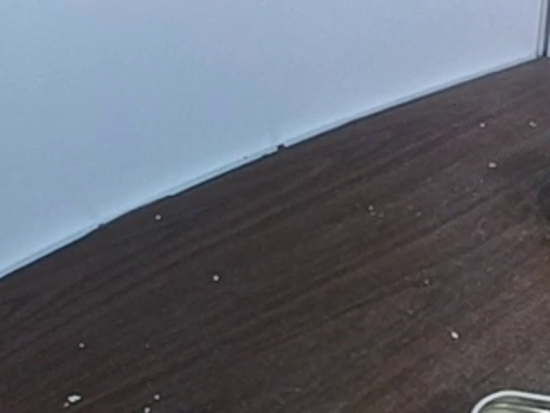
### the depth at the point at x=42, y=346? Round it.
38 cm.

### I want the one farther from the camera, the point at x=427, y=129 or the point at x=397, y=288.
The point at x=427, y=129.

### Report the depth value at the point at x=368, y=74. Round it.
64 cm.

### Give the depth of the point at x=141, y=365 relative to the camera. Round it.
35 cm.

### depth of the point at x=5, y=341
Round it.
39 cm.

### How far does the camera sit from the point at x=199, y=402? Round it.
32 cm.

